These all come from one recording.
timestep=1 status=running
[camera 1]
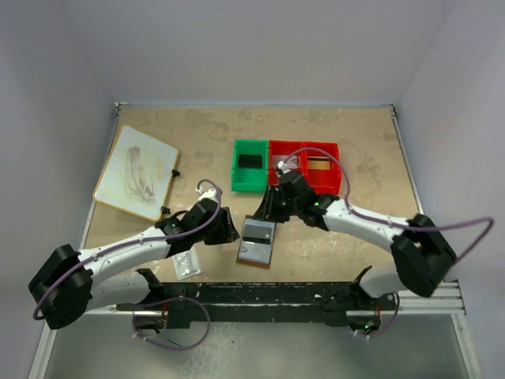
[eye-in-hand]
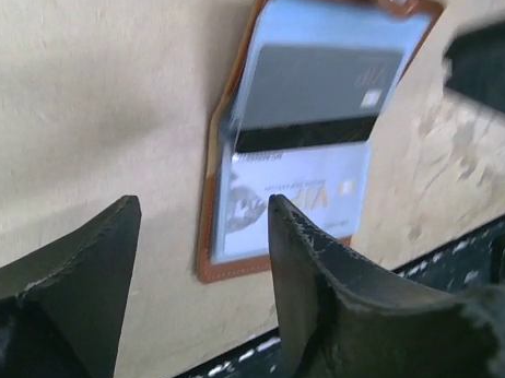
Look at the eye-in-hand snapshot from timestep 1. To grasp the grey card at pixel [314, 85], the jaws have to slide right.
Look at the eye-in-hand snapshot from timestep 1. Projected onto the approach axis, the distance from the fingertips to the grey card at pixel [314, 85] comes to 6.4cm.
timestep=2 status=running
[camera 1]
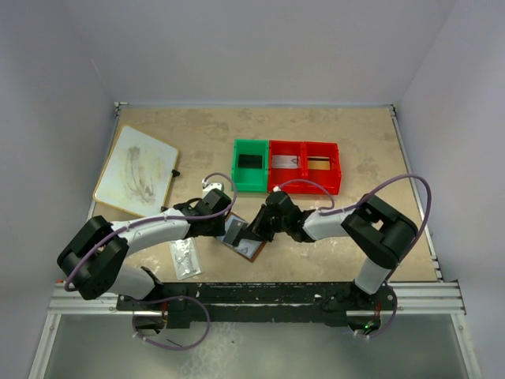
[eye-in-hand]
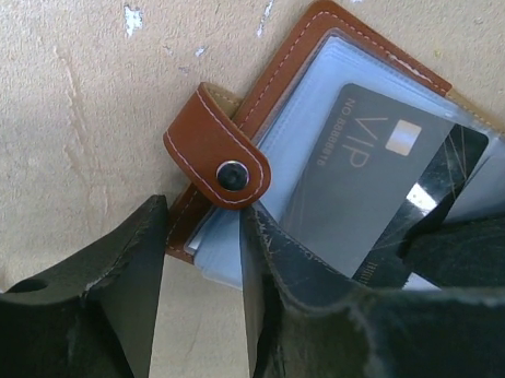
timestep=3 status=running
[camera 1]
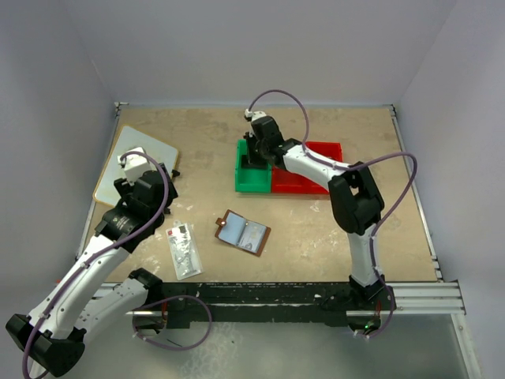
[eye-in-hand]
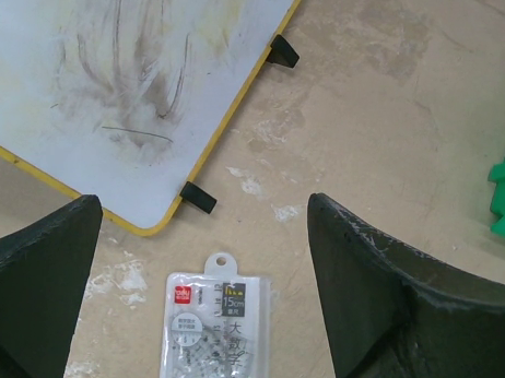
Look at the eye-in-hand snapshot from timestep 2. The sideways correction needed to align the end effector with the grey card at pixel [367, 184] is 5.7cm right.
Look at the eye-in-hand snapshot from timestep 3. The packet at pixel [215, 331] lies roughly 21.8cm from the fingertips.
